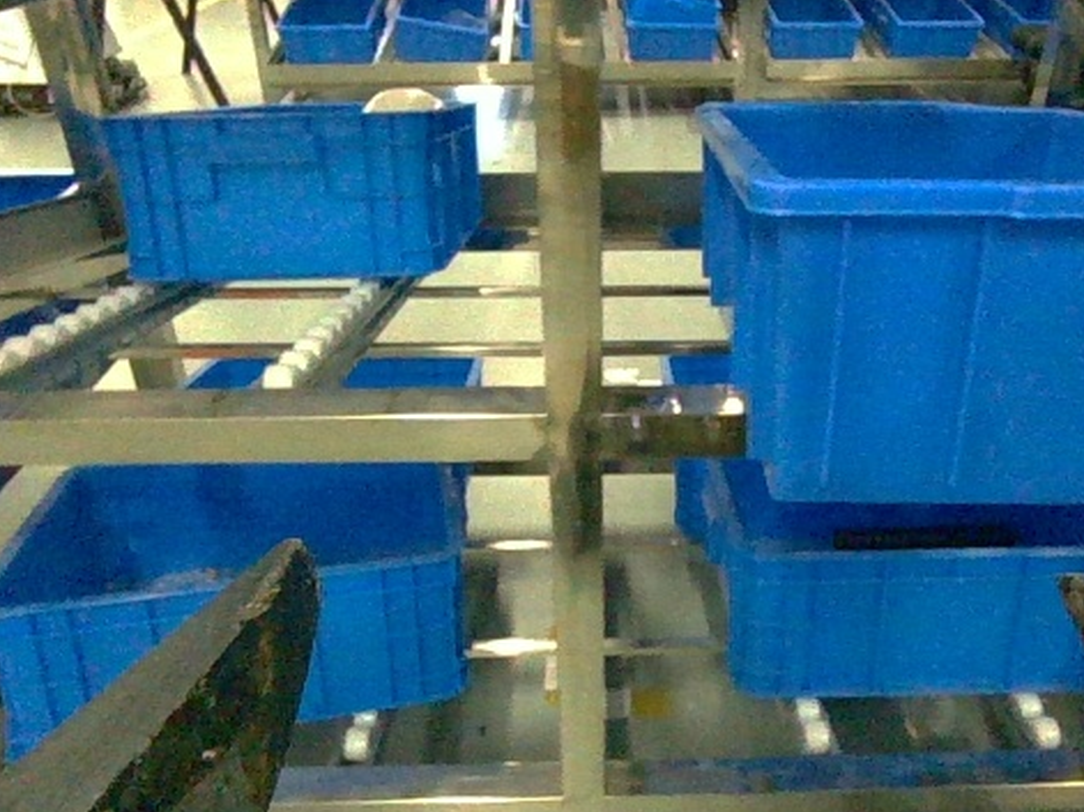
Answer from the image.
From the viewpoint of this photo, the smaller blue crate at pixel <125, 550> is 106.9 centimeters away.
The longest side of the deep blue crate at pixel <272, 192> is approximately 40.8 centimeters.
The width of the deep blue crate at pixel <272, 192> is 16.0 centimeters.
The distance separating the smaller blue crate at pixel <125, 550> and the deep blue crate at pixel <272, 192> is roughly 48.7 centimeters.
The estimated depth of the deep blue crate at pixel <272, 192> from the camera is 87.7 centimeters.
